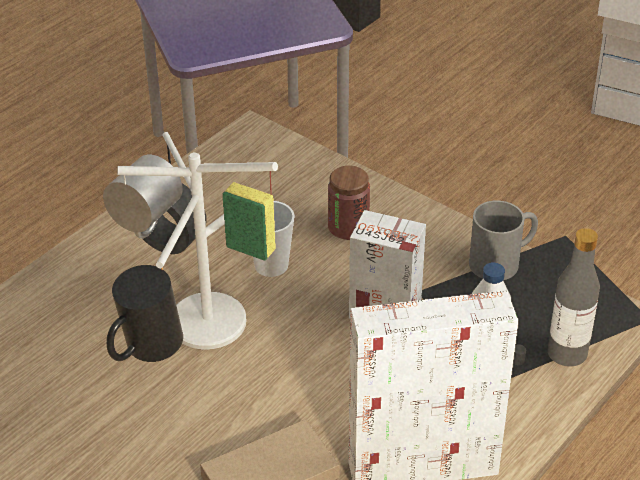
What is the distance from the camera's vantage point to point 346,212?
217.0 centimetres

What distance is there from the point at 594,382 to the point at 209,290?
0.582 metres

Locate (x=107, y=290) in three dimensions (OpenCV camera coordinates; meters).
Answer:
(-0.333, 0.079, 2.129)

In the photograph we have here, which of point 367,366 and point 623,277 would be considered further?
point 623,277

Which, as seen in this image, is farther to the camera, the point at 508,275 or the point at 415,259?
the point at 508,275

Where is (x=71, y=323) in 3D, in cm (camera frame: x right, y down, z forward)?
(-38.0, 12.8, 207.5)

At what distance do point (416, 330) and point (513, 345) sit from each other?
132mm

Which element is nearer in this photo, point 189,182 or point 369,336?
point 369,336

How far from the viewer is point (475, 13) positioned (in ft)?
13.306

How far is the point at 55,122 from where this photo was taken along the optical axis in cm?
365.8

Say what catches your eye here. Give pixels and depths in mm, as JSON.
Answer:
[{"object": "mug", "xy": [142, 197], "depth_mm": 1874}, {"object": "jar", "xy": [347, 199], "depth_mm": 2153}]

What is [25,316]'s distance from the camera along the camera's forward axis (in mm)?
2087

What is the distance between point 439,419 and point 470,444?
74 millimetres

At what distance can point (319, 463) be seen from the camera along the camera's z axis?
72.15 inches

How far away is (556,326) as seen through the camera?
196.7 centimetres

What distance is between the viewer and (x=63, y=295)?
2121 mm

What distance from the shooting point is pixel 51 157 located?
3543mm

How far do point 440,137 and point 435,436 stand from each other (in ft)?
6.250
